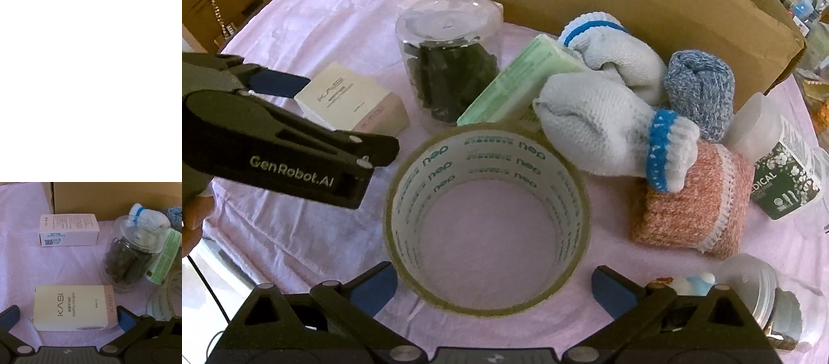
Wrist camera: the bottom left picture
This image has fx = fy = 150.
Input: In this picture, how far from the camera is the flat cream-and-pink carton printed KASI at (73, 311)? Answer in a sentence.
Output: The camera is 0.122 m from the flat cream-and-pink carton printed KASI at (73, 311).
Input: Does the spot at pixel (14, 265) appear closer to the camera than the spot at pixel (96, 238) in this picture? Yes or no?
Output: Yes.
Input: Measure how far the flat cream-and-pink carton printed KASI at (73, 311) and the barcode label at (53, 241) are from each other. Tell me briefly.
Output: 0.100 m or so.
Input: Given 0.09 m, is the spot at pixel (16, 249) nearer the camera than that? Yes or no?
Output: No.
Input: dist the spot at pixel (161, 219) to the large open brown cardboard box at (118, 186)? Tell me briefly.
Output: 0.080 m
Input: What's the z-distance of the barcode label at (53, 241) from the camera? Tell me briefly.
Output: 0.181 m, roughly.
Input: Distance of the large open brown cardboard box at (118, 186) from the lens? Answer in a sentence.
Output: I'd estimate 0.178 m.
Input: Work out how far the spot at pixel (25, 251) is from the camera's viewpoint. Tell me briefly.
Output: Maybe 0.177 m.
